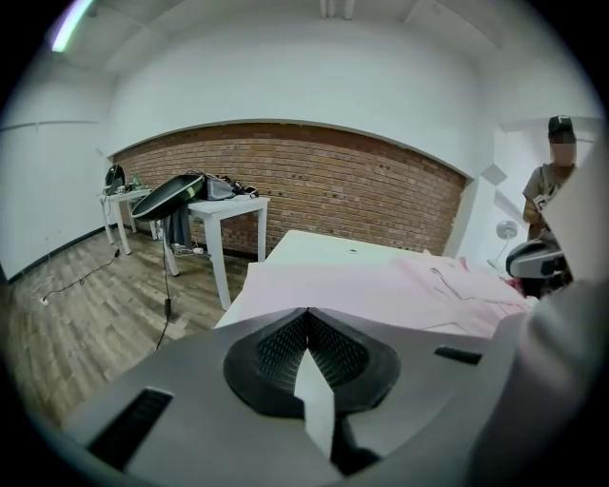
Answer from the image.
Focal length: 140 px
Figure out whether the spot at (344, 166) or the spot at (186, 235) is nearer the camera.
A. the spot at (186, 235)
B. the spot at (344, 166)
Answer:
A
Tell me the distance from the viewpoint to the rough brick wall @ (362, 191).
A. 46.1 centimeters
B. 75.7 centimeters
C. 124.3 centimeters
D. 204.1 centimeters
Answer:
C
Estimate the camera's range to the spot at (304, 241).
A. 19.0 centimeters
B. 186.9 centimeters
C. 40.8 centimeters
D. 87.3 centimeters
Answer:
C
Looking at this photo, what's the depth of the spot at (415, 294)?
A. 23.2 centimeters
B. 46.8 centimeters
C. 94.4 centimeters
D. 11.5 centimeters
Answer:
A
Of the two, the spot at (287, 312) and the spot at (225, 304), which one is farther back?
A. the spot at (225, 304)
B. the spot at (287, 312)
Answer:
A
depth of the spot at (322, 265)
A. 101.9 centimeters
B. 54.5 centimeters
C. 15.6 centimeters
D. 29.2 centimeters
Answer:
D
